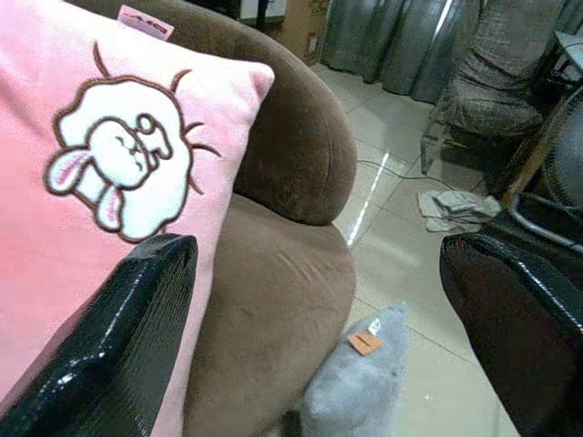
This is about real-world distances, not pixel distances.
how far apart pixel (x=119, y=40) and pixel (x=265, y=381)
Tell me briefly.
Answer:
Pixel (x=119, y=40) and pixel (x=265, y=381) sit about 43.2 centimeters from each other.
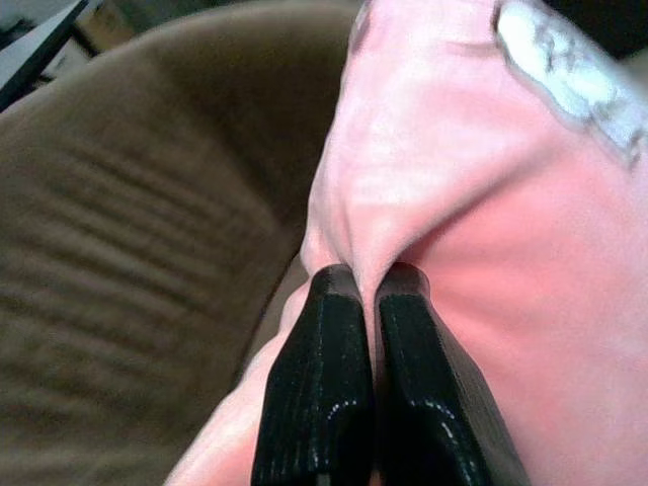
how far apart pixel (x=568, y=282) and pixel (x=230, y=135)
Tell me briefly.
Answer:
Pixel (x=568, y=282) and pixel (x=230, y=135) sit about 46.8 centimeters from each other.
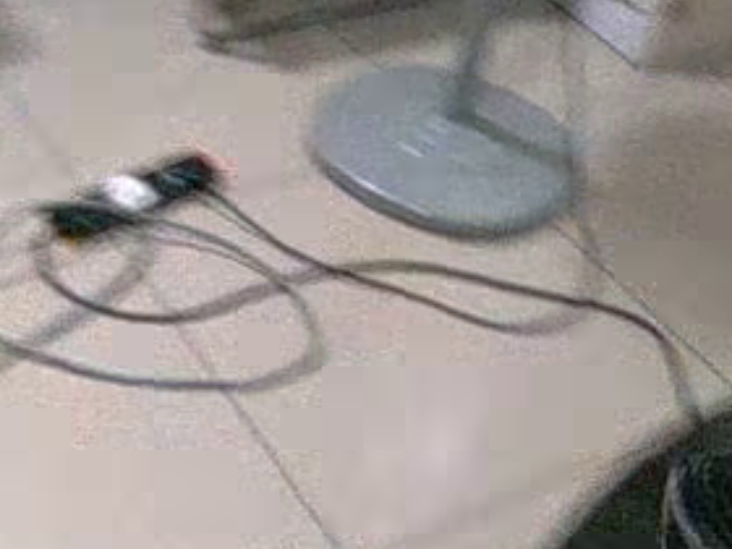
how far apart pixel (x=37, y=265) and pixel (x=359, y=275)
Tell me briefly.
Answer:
Pixel (x=37, y=265) and pixel (x=359, y=275) sit about 35.9 centimeters from each other.
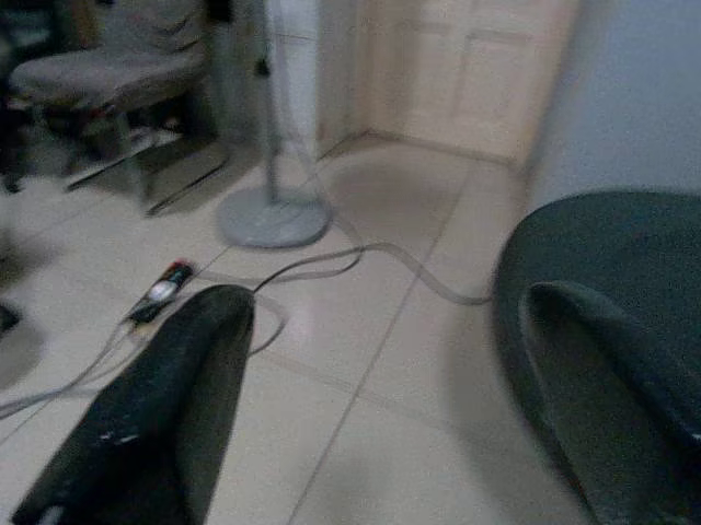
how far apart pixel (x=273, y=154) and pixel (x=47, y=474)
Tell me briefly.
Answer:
Pixel (x=273, y=154) and pixel (x=47, y=474) sit about 125.6 centimeters from each other.
